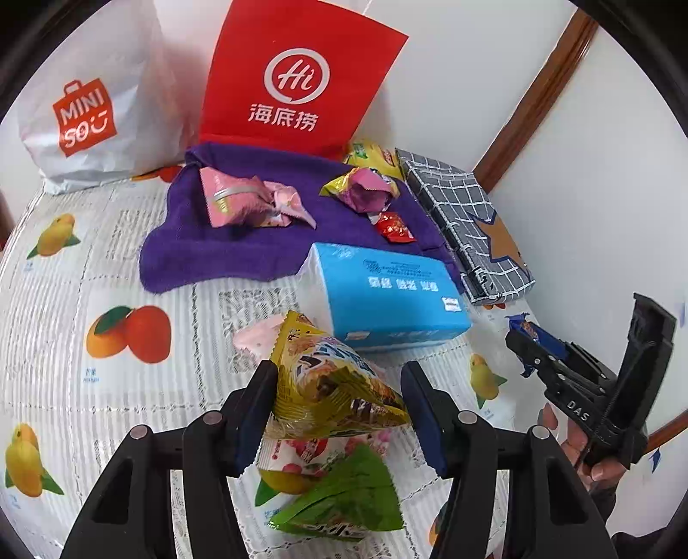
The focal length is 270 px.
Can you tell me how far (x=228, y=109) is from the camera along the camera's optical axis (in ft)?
0.858

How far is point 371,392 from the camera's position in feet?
0.322

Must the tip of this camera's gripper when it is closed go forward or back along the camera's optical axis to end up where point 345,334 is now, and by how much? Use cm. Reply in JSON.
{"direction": "forward", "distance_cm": 5.4}

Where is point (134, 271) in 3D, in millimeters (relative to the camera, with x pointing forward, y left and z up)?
(193, 191, 25)

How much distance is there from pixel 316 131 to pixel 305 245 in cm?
18.7

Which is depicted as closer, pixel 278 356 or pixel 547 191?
pixel 278 356

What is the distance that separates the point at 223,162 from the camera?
0.310 m

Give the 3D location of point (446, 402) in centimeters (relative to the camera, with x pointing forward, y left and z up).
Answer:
(8.0, -3.7, -3.5)

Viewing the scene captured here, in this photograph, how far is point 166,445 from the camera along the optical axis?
6.0cm

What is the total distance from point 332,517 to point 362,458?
47 millimetres

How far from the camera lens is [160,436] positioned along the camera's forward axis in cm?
6.3

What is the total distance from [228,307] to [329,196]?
0.227m

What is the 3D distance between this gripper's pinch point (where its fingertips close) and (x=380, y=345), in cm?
10.1

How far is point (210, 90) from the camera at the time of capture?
22.6 cm

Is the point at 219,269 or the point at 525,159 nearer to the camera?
the point at 219,269

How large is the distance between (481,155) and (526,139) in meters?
0.149

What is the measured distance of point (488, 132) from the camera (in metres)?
0.520

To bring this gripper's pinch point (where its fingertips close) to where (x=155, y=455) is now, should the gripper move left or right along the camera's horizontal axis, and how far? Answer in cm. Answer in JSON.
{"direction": "left", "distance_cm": 5.5}

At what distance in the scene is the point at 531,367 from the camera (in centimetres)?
17.7

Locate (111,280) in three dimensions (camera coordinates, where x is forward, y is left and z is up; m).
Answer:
(0.177, 0.210, 0.017)

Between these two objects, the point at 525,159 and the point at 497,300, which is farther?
the point at 525,159

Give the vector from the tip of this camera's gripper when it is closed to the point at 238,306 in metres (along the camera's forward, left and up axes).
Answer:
(0.091, 0.088, 0.028)

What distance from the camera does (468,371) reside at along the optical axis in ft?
0.933

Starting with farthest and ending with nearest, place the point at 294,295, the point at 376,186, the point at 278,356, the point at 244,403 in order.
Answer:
the point at 376,186 → the point at 294,295 → the point at 278,356 → the point at 244,403

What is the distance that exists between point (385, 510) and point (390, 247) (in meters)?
0.306

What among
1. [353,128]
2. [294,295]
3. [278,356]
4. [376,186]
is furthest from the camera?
[353,128]

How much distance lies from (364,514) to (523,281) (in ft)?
1.681
